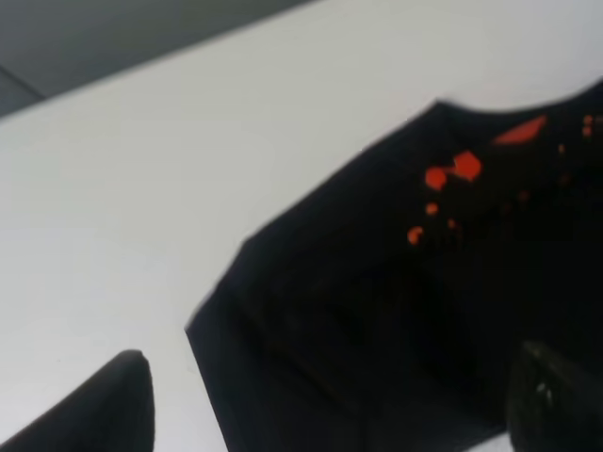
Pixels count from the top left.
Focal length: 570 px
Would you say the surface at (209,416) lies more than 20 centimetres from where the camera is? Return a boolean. true
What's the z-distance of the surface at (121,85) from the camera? about 34 centimetres
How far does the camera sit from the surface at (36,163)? about 33 centimetres
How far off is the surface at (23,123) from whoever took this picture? about 34 centimetres
